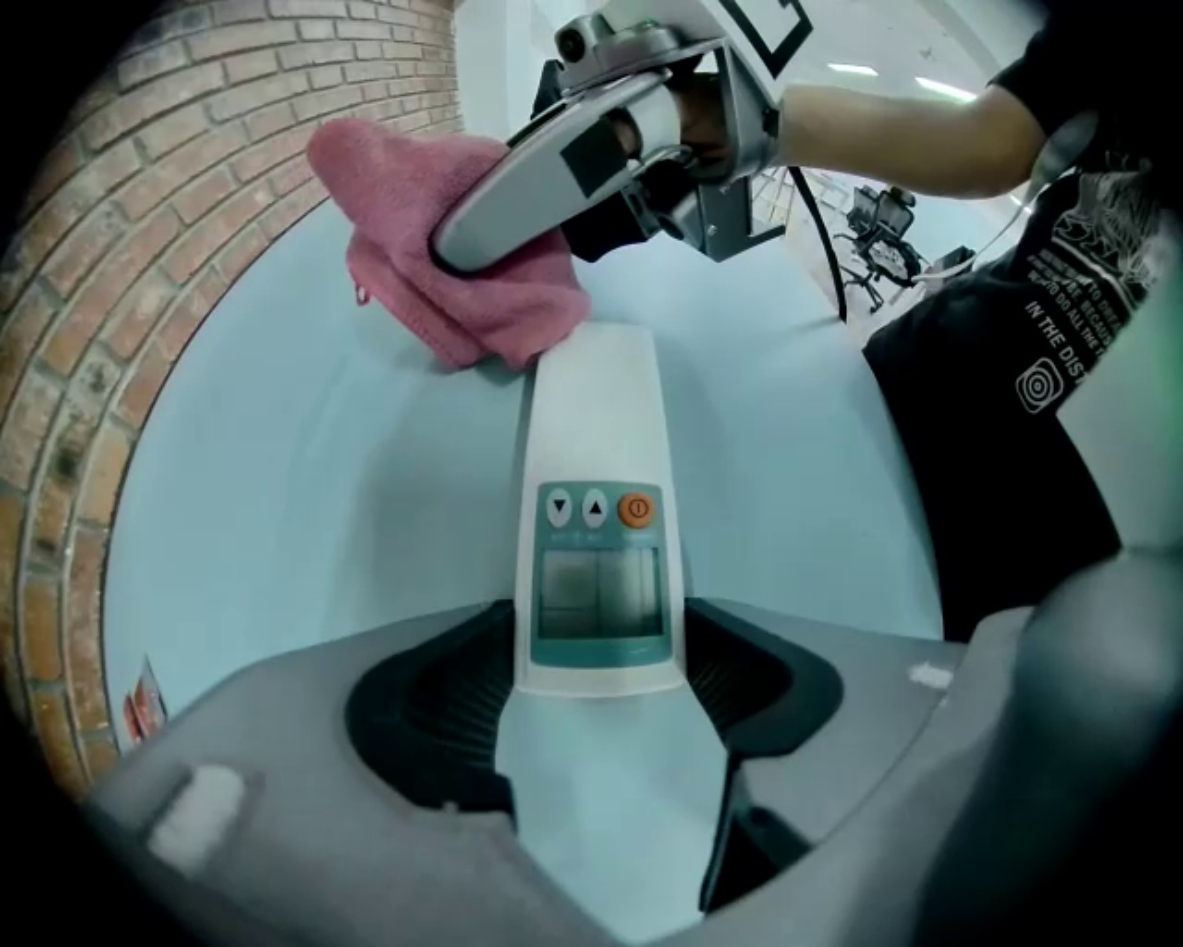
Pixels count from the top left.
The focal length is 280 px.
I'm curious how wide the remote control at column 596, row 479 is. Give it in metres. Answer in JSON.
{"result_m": 0.058}
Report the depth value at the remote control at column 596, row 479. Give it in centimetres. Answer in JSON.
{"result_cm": 10.6}
